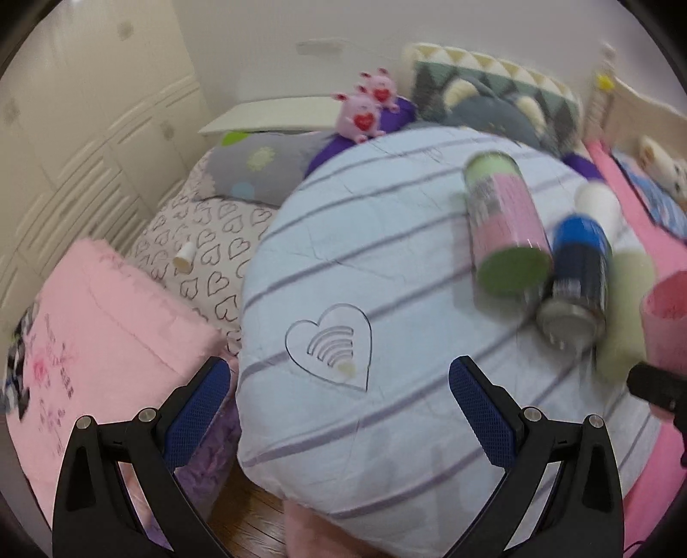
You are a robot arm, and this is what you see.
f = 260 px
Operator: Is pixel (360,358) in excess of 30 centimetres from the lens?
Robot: no
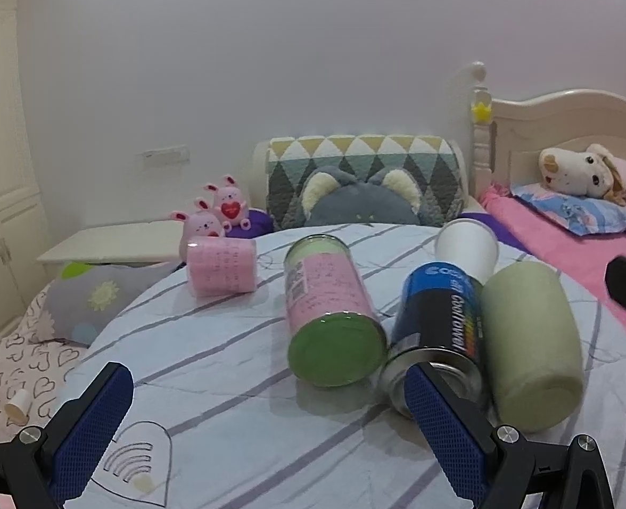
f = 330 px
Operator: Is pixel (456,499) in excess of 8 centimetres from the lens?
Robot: yes
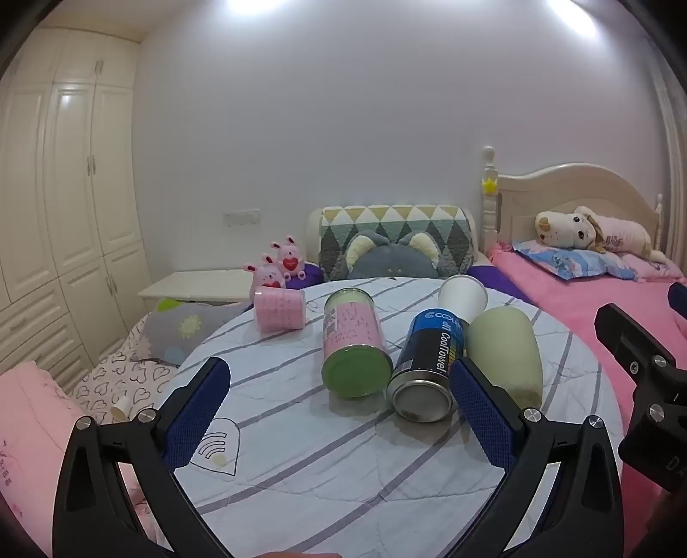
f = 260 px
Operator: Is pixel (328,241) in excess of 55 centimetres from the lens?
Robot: yes
